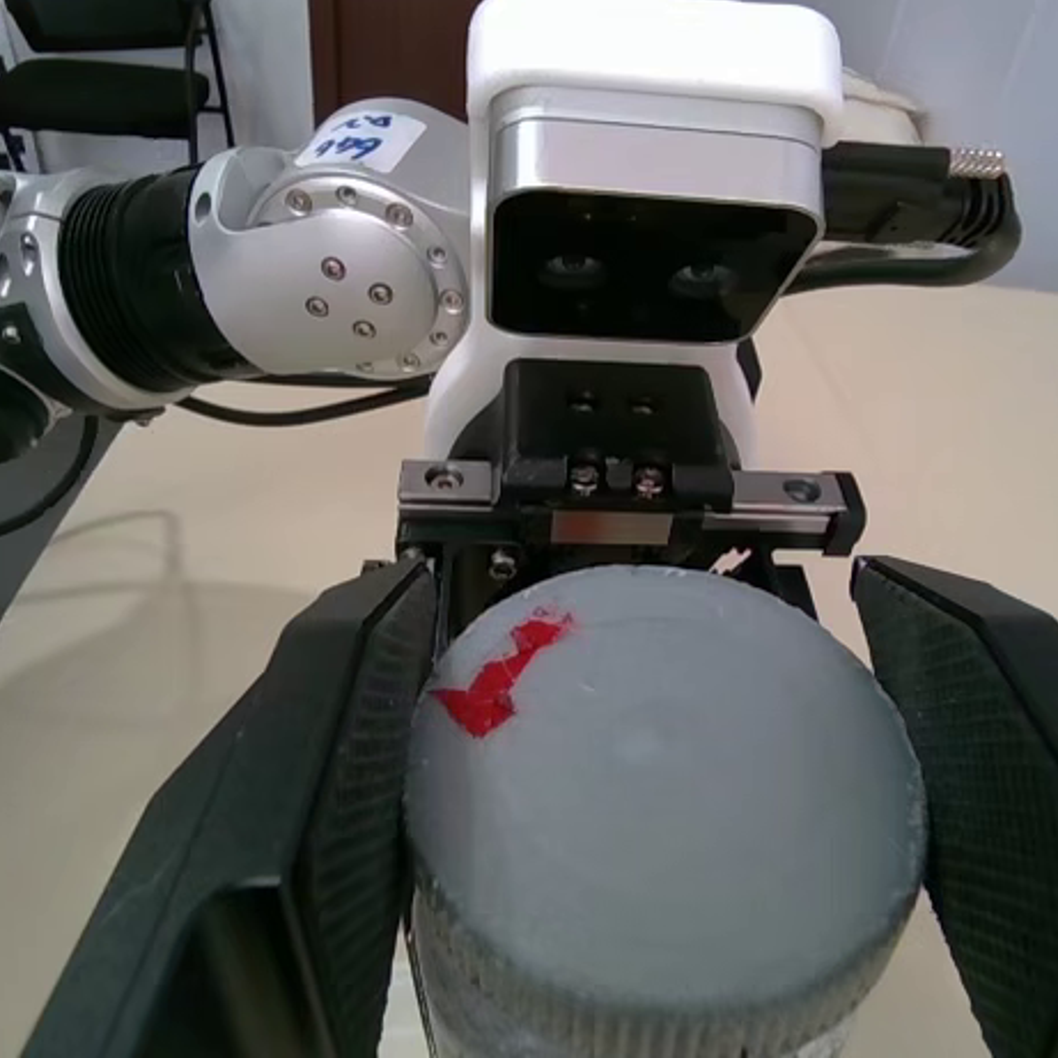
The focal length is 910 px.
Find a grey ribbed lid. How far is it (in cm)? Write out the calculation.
Pixel: (668, 811)
Endpoints: (409, 812), (923, 812)
Size in pixels = 923 − 409 = 514 px
Physical size ≈ 4.4 cm
Depth = focal length × physical size ÷ size in pixels = 910 × 4.4 ÷ 514 = 7.8 cm
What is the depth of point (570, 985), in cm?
6.7
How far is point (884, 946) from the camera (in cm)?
7.1
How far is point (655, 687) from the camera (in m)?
0.087
